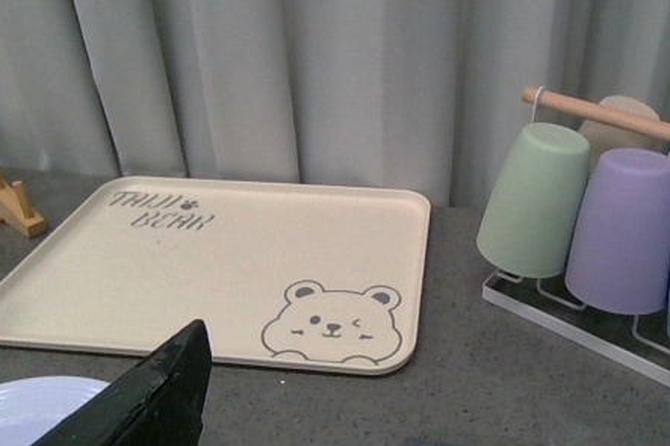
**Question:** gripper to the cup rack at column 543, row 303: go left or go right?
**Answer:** Right

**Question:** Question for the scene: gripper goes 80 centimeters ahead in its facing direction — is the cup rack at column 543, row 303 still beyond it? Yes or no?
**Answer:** No

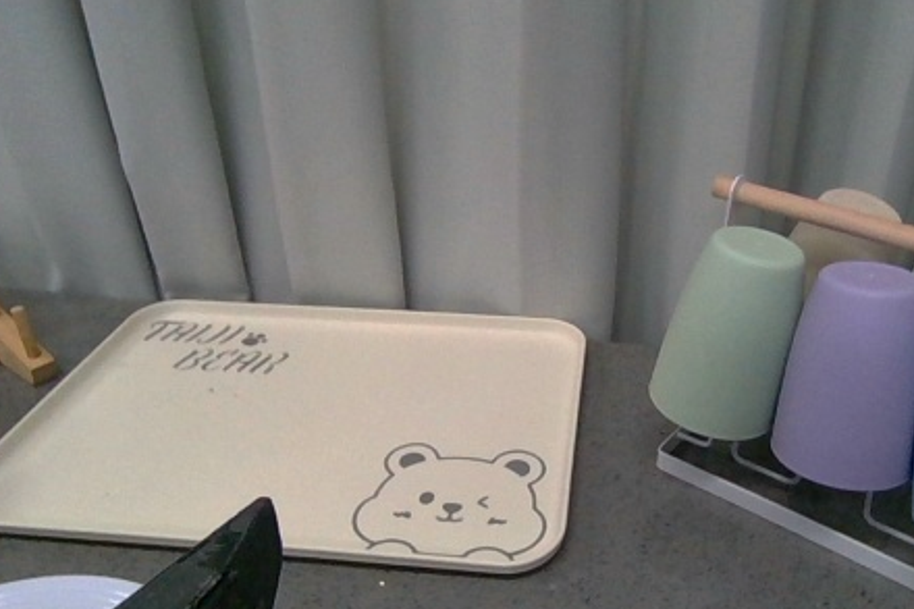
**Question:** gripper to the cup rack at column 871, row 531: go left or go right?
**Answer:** Right

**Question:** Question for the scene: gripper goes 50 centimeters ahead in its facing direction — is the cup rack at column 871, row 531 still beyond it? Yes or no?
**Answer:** No

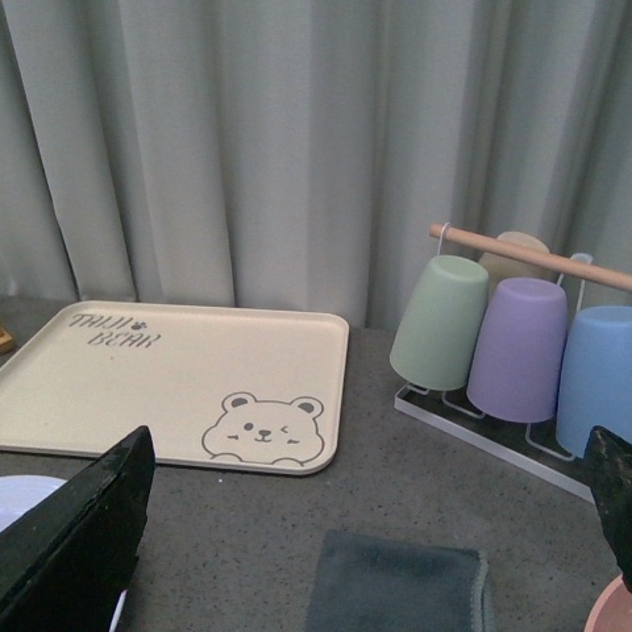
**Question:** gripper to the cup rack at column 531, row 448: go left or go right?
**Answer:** Right

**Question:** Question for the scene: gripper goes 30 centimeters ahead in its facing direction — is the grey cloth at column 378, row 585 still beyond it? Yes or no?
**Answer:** No

